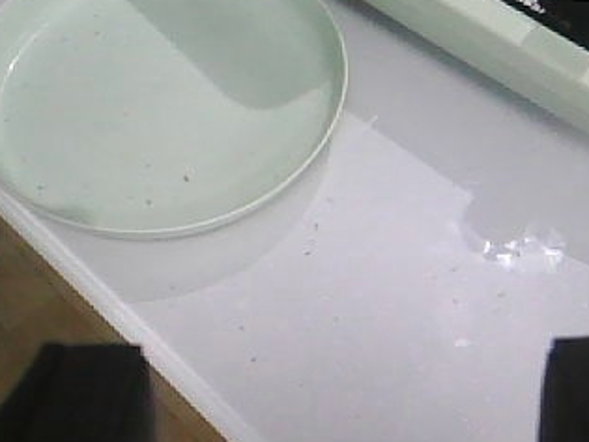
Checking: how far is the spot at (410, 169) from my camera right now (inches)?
Depth: 17.3 in.

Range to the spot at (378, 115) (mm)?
455 mm or so.

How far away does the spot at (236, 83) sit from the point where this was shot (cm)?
46.2 cm.

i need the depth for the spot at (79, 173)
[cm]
Its depth is about 43.6 cm.

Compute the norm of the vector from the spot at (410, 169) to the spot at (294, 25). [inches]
Somewhere around 4.1 in.

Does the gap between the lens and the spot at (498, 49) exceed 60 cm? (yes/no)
no

